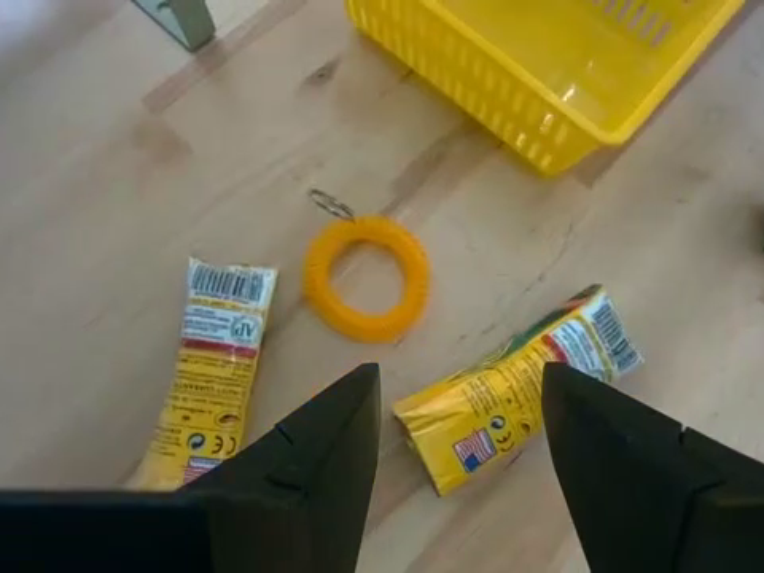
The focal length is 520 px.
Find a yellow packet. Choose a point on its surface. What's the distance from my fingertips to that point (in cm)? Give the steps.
Where the fingertips would meet: at (466, 382), depth ≈ 11.0 cm
Yellow packet: at (518, 390), depth ≈ 18.3 cm
Ahead = object depth - fingertip depth = 18.3 - 11.0 = 7.3 cm
Right of the fingertips ≈ 2.5 cm
Down from the fingertips ≈ 1.6 cm
Straight-line distance = √(ahead² + right² + down²) = √(7.3² + 2.5² + 1.6²) = 7.9 cm
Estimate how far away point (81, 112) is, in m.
0.221
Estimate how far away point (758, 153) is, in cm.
24.6
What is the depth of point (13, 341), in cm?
19.3
